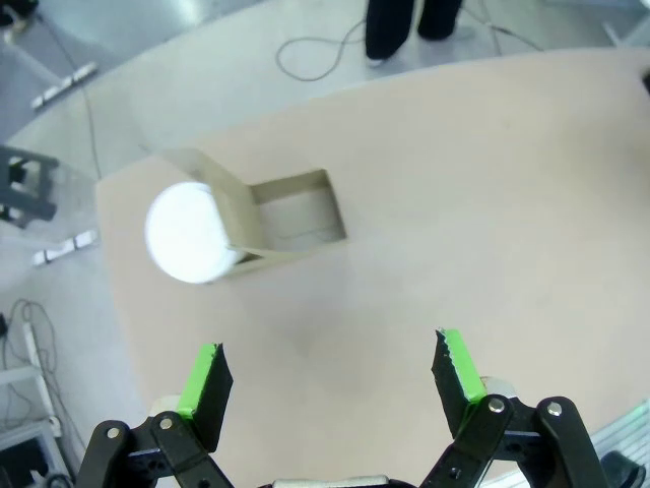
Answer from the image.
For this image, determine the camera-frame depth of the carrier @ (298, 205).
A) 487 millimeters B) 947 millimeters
A

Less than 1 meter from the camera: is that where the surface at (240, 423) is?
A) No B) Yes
B

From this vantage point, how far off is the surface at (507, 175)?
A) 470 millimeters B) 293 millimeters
A

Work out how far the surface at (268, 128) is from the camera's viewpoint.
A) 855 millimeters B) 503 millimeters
B

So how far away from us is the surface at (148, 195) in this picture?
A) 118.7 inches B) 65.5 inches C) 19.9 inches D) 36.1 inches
C

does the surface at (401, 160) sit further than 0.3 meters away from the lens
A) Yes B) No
A

